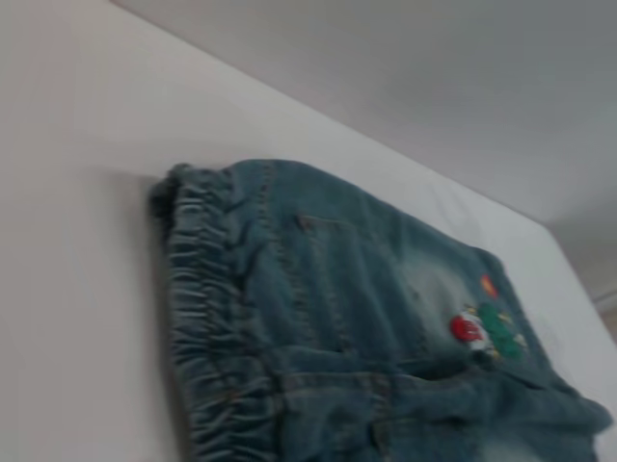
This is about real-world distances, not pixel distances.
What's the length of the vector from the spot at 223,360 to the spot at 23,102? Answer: 0.18 meters
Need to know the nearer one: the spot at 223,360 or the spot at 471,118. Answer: the spot at 223,360
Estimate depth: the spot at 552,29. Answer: 0.57 meters
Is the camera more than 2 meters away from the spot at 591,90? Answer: nope
